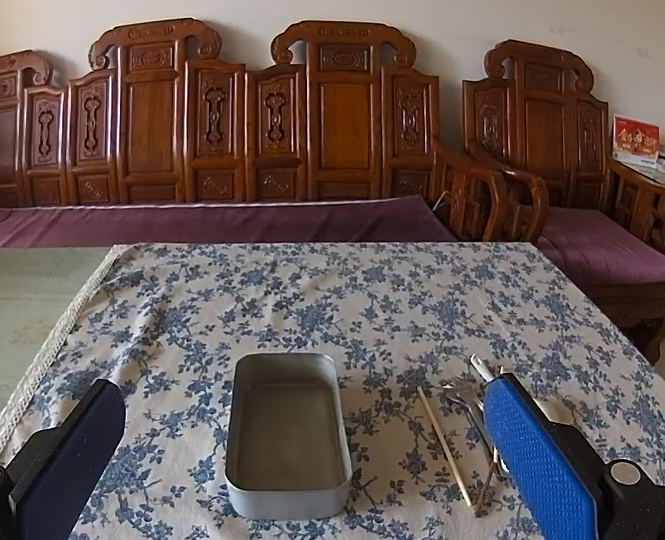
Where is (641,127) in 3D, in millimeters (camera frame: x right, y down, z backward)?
(1397, -616, -1565)

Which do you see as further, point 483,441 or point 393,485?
point 483,441

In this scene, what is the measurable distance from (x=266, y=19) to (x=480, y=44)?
82.0 centimetres

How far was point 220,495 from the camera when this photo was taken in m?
0.410

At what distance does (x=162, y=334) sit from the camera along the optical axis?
653 millimetres

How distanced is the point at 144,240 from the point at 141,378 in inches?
29.81

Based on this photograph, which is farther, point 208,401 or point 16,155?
point 16,155

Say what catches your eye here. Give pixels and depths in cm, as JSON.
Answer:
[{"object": "blue-flowered tablecloth", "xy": [306, 314], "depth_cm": 73.1}, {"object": "empty grey metal tin", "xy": [289, 436], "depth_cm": 49.4}, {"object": "carved wooden sofa", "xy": [197, 140], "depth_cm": 149.0}]

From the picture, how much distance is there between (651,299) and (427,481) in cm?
120.2

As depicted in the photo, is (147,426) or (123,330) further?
(123,330)

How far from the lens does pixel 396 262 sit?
90.9 centimetres

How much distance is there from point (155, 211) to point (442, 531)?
1.352 metres

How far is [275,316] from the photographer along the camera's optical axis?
2.351ft

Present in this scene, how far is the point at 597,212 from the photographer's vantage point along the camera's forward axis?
1596 mm

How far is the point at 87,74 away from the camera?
1.384 metres

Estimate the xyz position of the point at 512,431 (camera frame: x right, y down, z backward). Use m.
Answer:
(0.046, 0.041, -0.101)

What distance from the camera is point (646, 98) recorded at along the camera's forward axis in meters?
1.600

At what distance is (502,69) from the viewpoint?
1514mm
